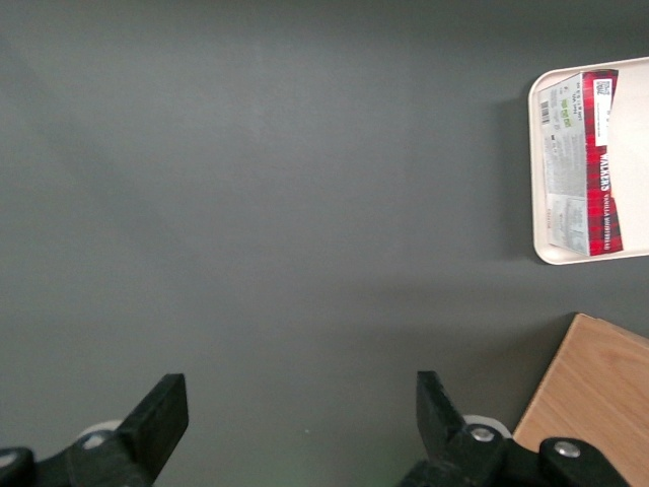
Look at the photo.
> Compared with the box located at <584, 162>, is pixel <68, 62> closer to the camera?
No.
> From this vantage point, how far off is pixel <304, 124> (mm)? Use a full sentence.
Measured from the camera, pixel <304, 124> is 542 millimetres away.
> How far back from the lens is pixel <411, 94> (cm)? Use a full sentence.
Pixel <411, 94> has a depth from the camera of 52.9 centimetres.
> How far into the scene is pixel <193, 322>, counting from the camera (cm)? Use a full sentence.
Measured from the camera, pixel <193, 322> is 60.0 centimetres away.
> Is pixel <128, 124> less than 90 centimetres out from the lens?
Yes.
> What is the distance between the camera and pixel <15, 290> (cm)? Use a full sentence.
Pixel <15, 290> sits 60.6 centimetres from the camera.
